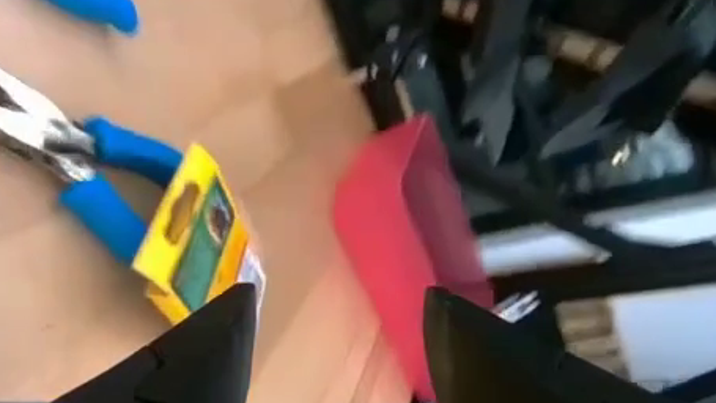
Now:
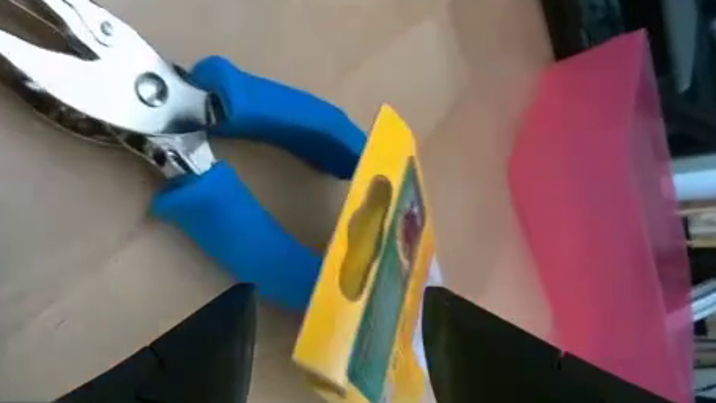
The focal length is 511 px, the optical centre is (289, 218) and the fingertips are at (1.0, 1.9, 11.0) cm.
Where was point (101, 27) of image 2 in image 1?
[31, 98]
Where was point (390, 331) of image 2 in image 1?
[206, 277]
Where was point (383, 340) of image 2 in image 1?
[200, 279]
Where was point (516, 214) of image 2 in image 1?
[341, 239]
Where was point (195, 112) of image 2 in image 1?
[85, 147]
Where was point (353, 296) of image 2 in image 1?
[172, 242]
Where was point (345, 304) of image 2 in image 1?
[167, 246]
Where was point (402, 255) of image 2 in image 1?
[212, 233]
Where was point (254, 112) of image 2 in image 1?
[121, 149]
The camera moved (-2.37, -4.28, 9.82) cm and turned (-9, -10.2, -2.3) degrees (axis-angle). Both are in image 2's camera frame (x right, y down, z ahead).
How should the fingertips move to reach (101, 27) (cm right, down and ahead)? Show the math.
In image 1: (31, 98)
Lens distortion: small
Corrected for the turn = (31, 98) rotated by (9, 10.2, 2.3) degrees = (133, 13)
Disparity in x = 133 - 101 = 32 px
Pixels from centre = 133 - 289 = -156 px
Depth = (focal length * move right - pixels from centre * move ahead) / disparity = (511 * (-2.37) - (-156) * 9.82) / 32 = (-1211.07 - (-1531.92)) / 32 = 320.85 / 32 = 10.0 cm
Right of the camera = (x - centre x) * depth / focal length = (101 - 289) * 10.0 / 511 = -3.7 cm
Down from the camera = (y - centre y) * depth / focal length = (27 - 218) * 10.0 / 511 = -3.7 cm
Offset = (right, down, depth) - fingertips = (-3.7, -3.7, 10.0) - (1.0, 1.9, 11.0) = (-4.7, -5.6, -1.0) cm
Would closing now pinch that exact spot? no
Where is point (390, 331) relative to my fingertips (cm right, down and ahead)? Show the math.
In image 1: (206, 277)
Lens distortion: small
Corrected for the turn = (206, 277) rotated by (9, 10.2, 2.3) degrees = (297, 195)
Disparity in y = 195 - 331 = -136 px
Pixels from centre = 195 - 218 = -23 px
Depth = (focal length * move down - pixels from centre * move ahead) / disparity = (511 * (-4.28) - (-23) * 9.82) / (-136) = (-2187.08 - (-225.86)) / (-136) = -1961.22 / (-136) = 14.4 cm
Right of the camera = (x - centre x) * depth / focal length = (390 - 289) * 14.4 / 511 = 2.8 cm
Down from the camera = (y - centre y) * depth / focal length = (331 - 218) * 14.4 / 511 = 3.2 cm
Offset = (right, down, depth) - fingertips = (2.8, 3.2, 14.4) - (1.0, 1.9, 11.0) = (1.8, 1.3, 3.4) cm
Would closing now pinch that exact spot? no
